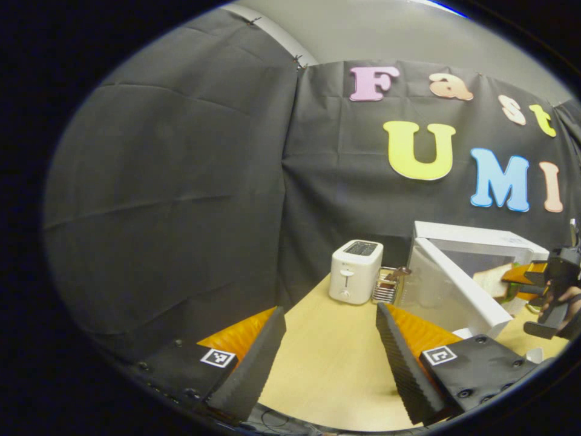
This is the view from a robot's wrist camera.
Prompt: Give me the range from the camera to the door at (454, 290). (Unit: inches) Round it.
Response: around 7 inches

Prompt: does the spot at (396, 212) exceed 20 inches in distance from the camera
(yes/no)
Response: yes

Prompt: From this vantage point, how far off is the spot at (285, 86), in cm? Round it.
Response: around 86 centimeters

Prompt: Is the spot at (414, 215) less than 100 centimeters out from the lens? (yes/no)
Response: yes

